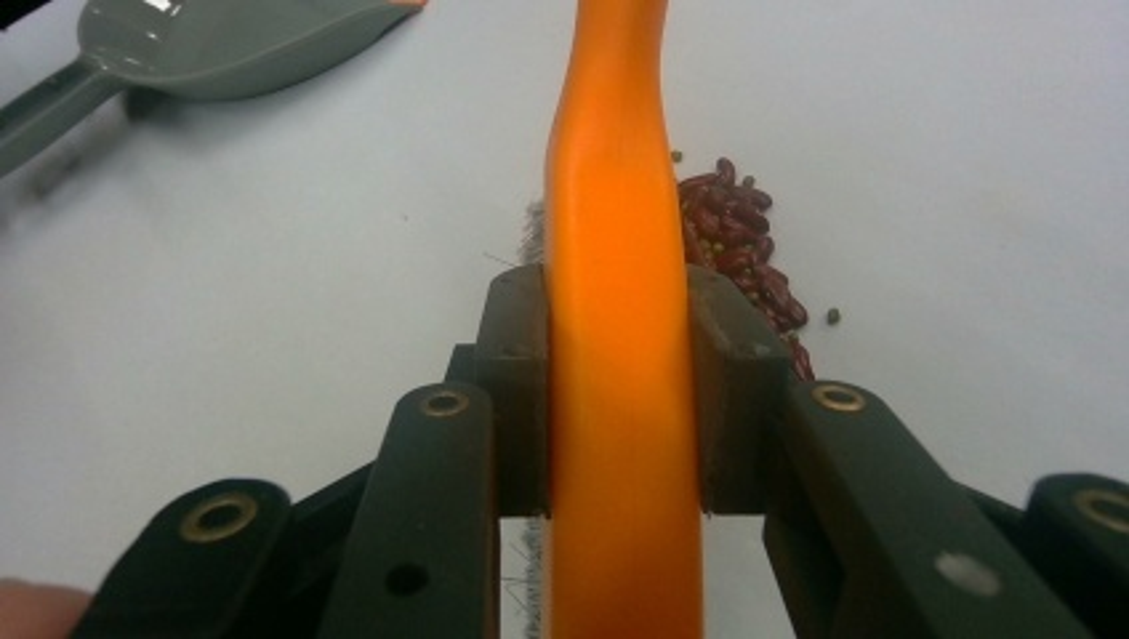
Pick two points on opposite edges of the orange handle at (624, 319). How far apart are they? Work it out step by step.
Real size: about 1.9 cm
Edge pixels: (552, 319), (685, 319)
Size in pixels = 685 - 552 = 133 px
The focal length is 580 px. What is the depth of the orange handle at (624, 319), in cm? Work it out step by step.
Depth = focal length * real size / size in pixels = 580 * 1.9 / 133 = 8.3 cm
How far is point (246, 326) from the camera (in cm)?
24.8
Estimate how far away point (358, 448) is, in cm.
21.3
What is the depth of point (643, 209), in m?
0.08
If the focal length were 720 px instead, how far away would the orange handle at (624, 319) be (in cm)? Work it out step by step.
Depth = focal length * real size / size in pixels = 720 * 1.9 / 133 = 10.3 cm
